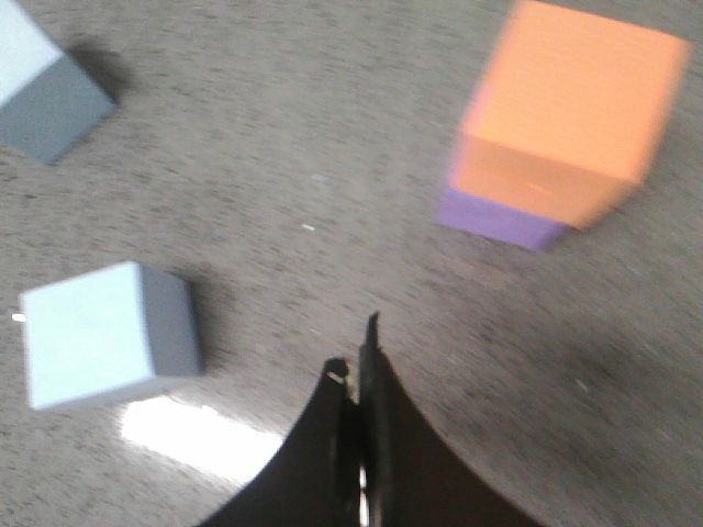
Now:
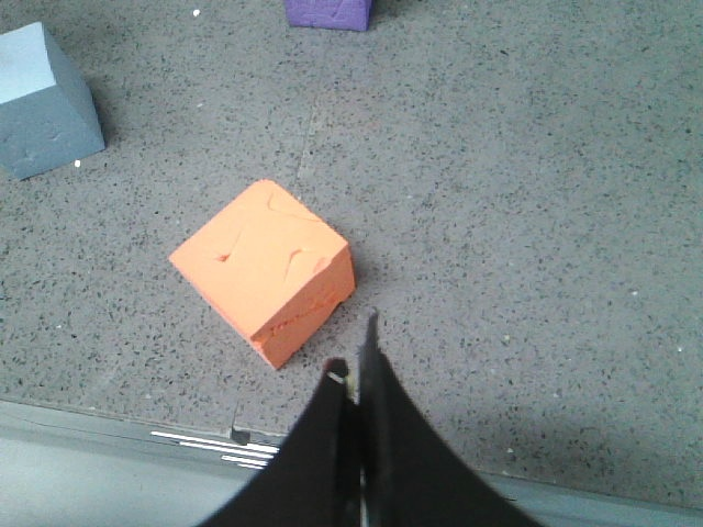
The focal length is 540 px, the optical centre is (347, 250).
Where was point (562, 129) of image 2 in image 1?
out of view
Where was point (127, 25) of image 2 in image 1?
[232, 185]
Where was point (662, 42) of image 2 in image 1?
out of view
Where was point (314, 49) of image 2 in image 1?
[463, 268]
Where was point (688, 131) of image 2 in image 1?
out of view
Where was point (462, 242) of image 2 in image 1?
out of view
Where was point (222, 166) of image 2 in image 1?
hidden
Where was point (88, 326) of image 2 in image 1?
out of view
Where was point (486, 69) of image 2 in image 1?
[690, 347]
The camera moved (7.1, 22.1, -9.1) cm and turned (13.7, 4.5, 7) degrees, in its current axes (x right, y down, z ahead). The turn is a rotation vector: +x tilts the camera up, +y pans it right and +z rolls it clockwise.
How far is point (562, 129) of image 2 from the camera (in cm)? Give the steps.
Same point in image 1: out of view, so can't triangulate
Estimated depth ≈ 34.5 cm
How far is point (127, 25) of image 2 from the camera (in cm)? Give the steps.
Same point in image 1: (232, 185)
Lens distortion: small
Corrected for the turn = (232, 185) rotated by (-13.7, -4.5, -7) degrees = (187, 332)
Disparity in y = 332 - 25 = 307 px
Pixels from centre = 332 - 250 = 82 px
Depth = (focal length · move down - pixels from centre · move ahead) / disparity = (540 · 22.1 - 82 · (-9.1)) / 307 = (11934 - (-746.2)) / 307 = 12680.2 / 307 = 41.3 cm
